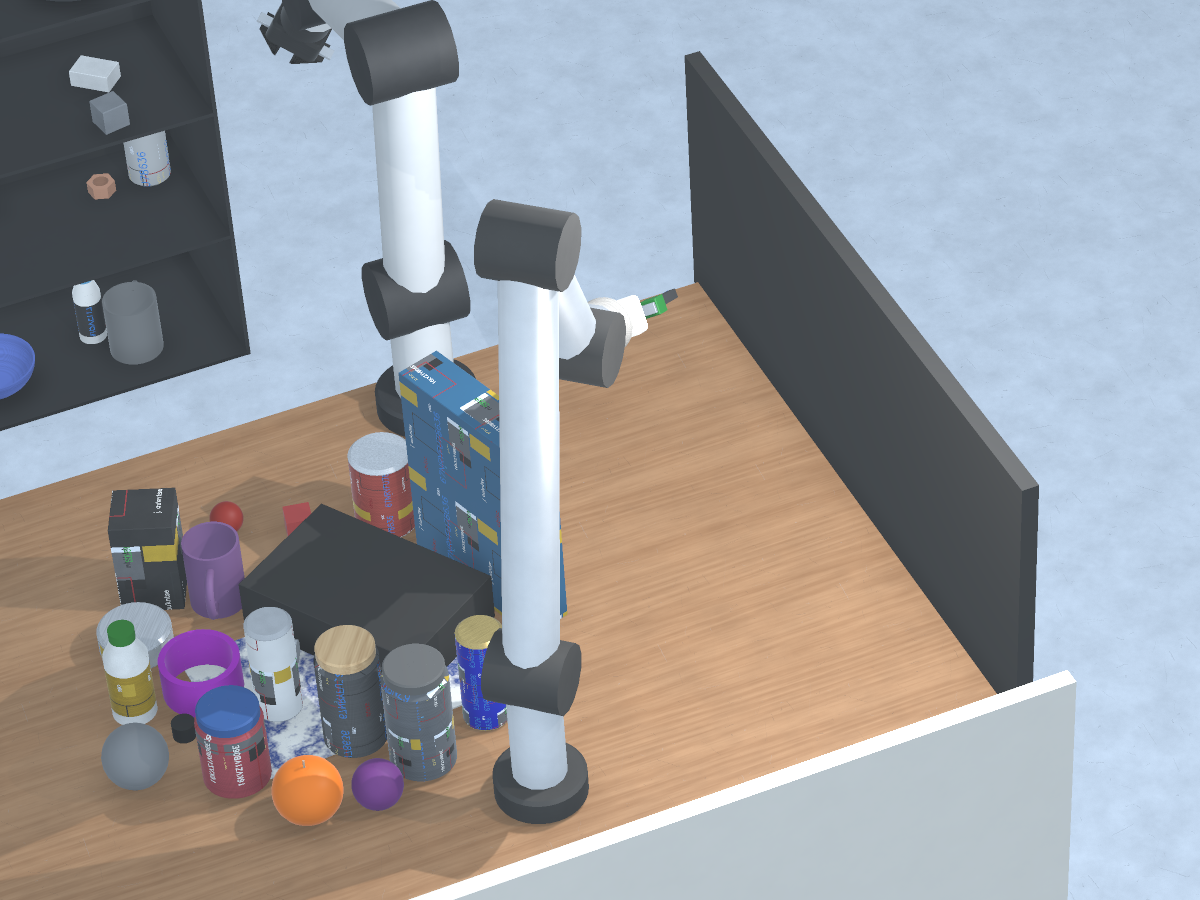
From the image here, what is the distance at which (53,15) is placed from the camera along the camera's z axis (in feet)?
19.420

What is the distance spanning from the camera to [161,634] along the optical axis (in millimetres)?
4553

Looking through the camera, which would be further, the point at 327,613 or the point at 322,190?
the point at 322,190

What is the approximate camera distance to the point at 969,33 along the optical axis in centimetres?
698.8

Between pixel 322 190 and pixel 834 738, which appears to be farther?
pixel 322 190

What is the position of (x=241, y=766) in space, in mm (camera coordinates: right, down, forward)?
(-387, 341, 4363)

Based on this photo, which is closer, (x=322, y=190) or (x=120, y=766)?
(x=120, y=766)

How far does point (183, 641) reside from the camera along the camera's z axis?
4528 millimetres

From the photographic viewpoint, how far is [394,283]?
15.435 feet

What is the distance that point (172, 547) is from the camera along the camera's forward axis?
456.9cm

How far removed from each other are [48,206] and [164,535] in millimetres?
1896

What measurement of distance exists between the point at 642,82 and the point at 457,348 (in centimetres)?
75.2

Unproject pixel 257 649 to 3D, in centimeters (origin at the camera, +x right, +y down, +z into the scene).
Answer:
(-37.3, 21.8, 441.0)

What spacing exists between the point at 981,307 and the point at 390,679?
7.610 feet

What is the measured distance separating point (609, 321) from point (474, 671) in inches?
18.64

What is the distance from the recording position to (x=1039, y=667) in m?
5.822

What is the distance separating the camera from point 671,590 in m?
4.617
